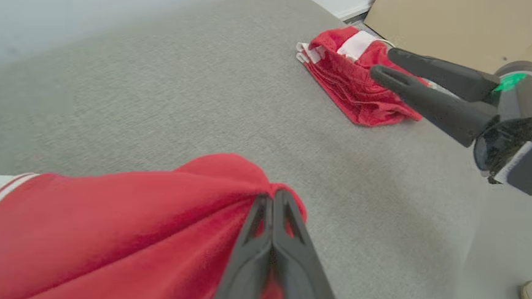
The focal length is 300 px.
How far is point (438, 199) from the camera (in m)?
0.345
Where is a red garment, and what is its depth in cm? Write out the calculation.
Position in the image: (371, 105)
Endpoints: (325, 32), (400, 121)
Size in pixels = sqrt((400 - 325)^2 + (121 - 32)^2) = 116 px
Physical size: about 15.0 cm
Depth = focal length * physical size / size in pixels = 300 * 15.0 / 116 = 38.8 cm
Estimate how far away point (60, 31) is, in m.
0.417
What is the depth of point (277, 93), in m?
0.346
